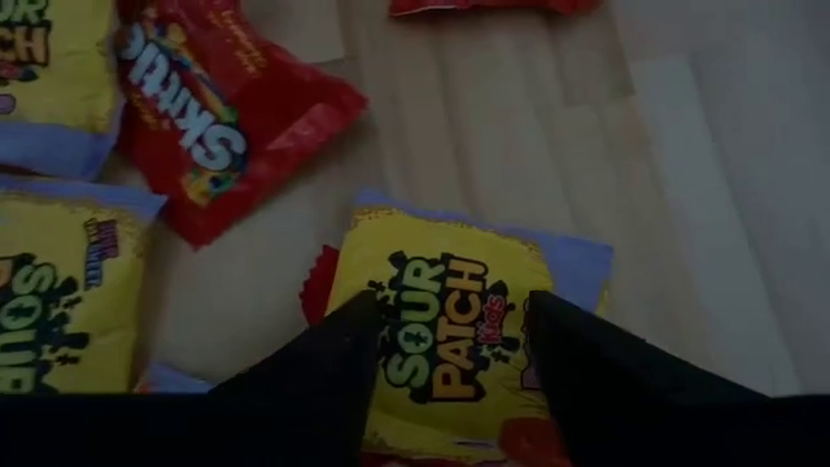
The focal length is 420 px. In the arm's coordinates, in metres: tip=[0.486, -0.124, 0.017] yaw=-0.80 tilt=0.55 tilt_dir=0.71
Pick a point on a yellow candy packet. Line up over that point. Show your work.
Yellow candy packet: at (73, 222)
Where the gripper would land: (458, 307)
Error right in the picture ≈ -0.107 m
Error up in the picture ≈ 0.023 m
Picture right, in the arm's axes = (cos(yaw), sin(yaw)) = (cos(-0.80), sin(-0.80)) = (0.697, -0.717)
Picture up, in the arm's axes = (-sin(yaw), cos(yaw)) = (0.717, 0.697)
Move = error right * picture right + error up * picture up = -0.107 * (0.697, -0.717) + 0.023 * (0.717, 0.697) = (-0.058, 0.093) m
Target = tip + move = (0.486, -0.124) + (-0.058, 0.093) = (0.428, -0.031) m
Length of the move = sqrt((-0.058)^2 + 0.093^2) = 0.110 m
Lined up before the move (within 0.02 m)? 0.110 >= 0.02, so no
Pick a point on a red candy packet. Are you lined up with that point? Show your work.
Red candy packet: at (237, 110)
Where the gripper would land: (458, 307)
Error right in the picture ≈ -0.062 m
Error up in the picture ≈ 0.054 m
Picture right, in the arm's axes = (cos(yaw), sin(yaw)) = (cos(-0.80), sin(-0.80)) = (0.697, -0.717)
Picture up, in the arm's axes = (-sin(yaw), cos(yaw)) = (0.717, 0.697)
Move = error right * picture right + error up * picture up = -0.062 * (0.697, -0.717) + 0.054 * (0.717, 0.697) = (-0.004, 0.082) m
Target = tip + move = (0.486, -0.124) + (-0.004, 0.082) = (0.482, -0.042) m
Length of the move = sqrt((-0.004)^2 + 0.082^2) = 0.082 m
Lined up (within 0.02 m)? 0.082 >= 0.02, so no
